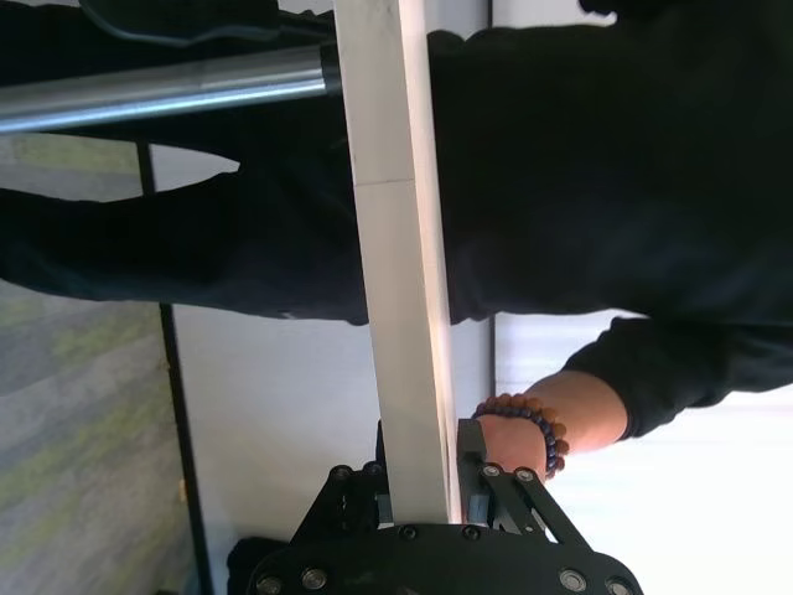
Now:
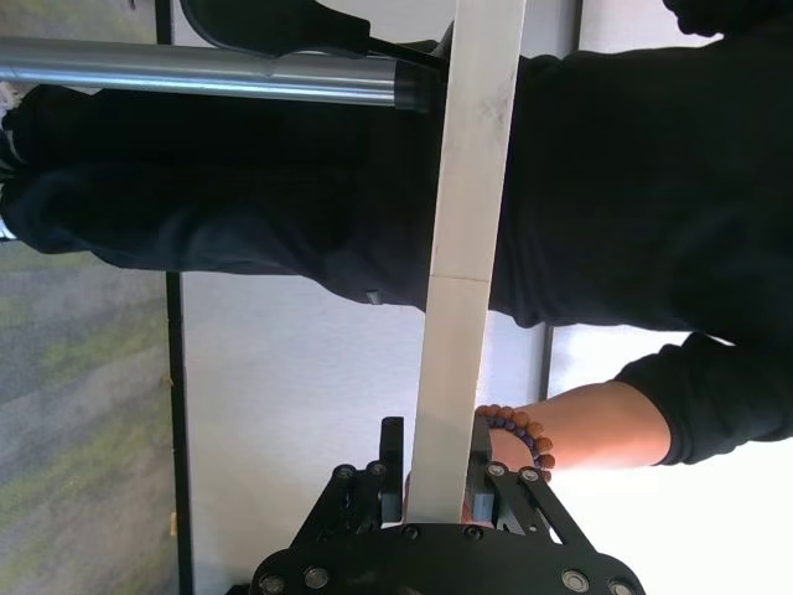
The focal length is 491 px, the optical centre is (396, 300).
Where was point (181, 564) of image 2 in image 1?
[193, 526]
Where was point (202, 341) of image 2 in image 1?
[192, 327]
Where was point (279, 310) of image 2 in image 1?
hidden
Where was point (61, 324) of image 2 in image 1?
[66, 318]
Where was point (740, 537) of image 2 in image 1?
[670, 451]
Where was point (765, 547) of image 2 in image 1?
[690, 457]
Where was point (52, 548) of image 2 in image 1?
[80, 508]
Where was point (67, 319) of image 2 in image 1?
[71, 313]
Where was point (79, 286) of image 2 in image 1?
hidden
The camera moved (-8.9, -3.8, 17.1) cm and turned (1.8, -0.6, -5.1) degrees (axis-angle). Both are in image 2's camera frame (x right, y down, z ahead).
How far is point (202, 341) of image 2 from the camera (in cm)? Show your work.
Same point in image 1: (192, 327)
Lens distortion: small
With the camera's turn undone = (192, 327) rotated by (-1.8, 0.6, 5.1) degrees = (195, 324)
Parallax in y = 324 - 341 = -17 px
Pixels from centre = 324 - 300 = 24 px
Depth = (focal length × move down - pixels from centre × move ahead) / parallax = (491 × (-3.8) - 24 × 17.1) / (-17) = (-1865.8 - 410.4) / (-17) = -2276.2 / (-17) = 133.9 cm
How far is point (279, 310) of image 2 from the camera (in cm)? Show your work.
Same point in image 1: hidden, so can't triangulate
Estimated depth ≈ 128.9 cm
